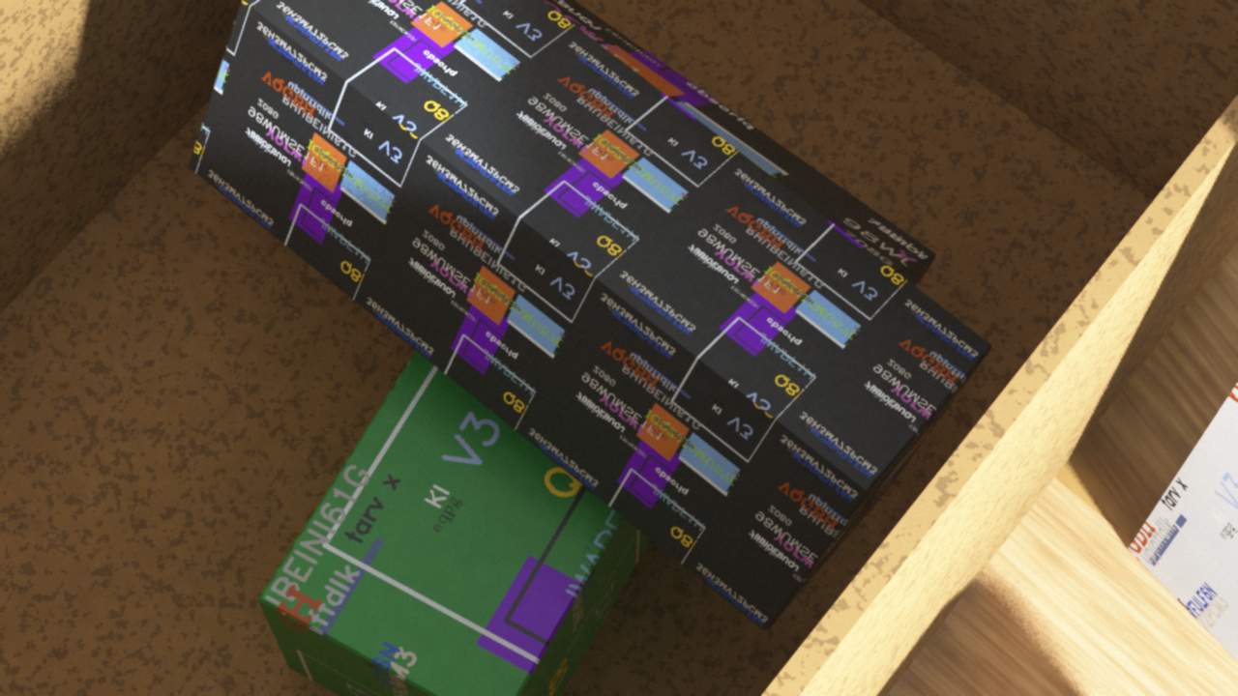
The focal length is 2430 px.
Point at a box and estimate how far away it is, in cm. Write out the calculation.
Pixel: (590, 271)
Edge pixels: (455, 381), (677, 104)
Size in pixels = √((677 − 455)² + (381 − 104)²) = 355 px
True size ≈ 9.7 cm
Depth = focal length × true size / size in pixels = 2430 × 9.7 / 355 = 66.4 cm
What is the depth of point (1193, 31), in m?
0.704
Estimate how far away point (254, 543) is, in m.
0.746
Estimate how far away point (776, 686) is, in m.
0.508
